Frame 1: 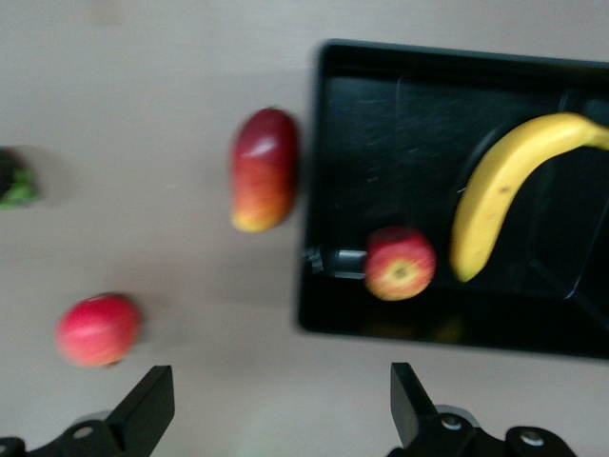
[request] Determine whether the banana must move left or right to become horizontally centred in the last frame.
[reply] Left.
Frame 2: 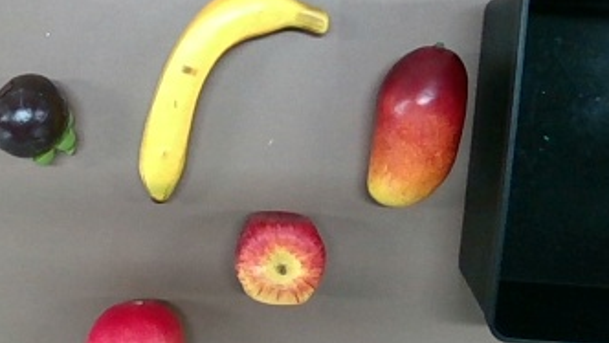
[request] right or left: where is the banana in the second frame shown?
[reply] Left.
